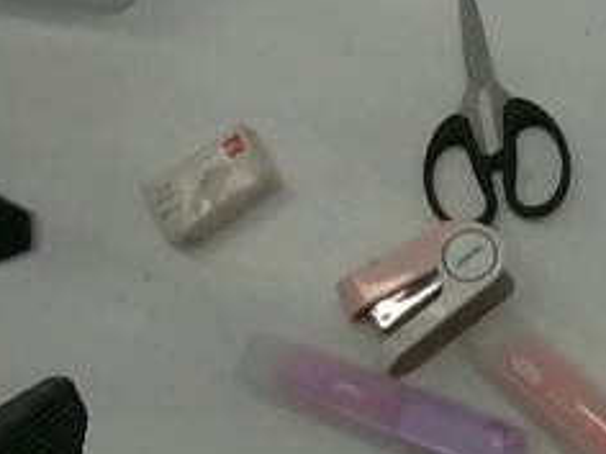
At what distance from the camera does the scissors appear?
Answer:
I'd estimate 40.7 cm.
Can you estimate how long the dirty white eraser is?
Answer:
About 5.5 cm, I think.
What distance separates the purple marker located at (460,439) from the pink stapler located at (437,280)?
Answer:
Best guess: 5.9 cm.
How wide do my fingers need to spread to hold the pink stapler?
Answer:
roughly 3.9 cm
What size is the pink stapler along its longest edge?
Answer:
5.6 cm.
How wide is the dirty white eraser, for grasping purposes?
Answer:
Looks like 3.4 cm.
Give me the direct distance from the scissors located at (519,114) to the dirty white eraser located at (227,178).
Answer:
That's roughly 12.5 cm.
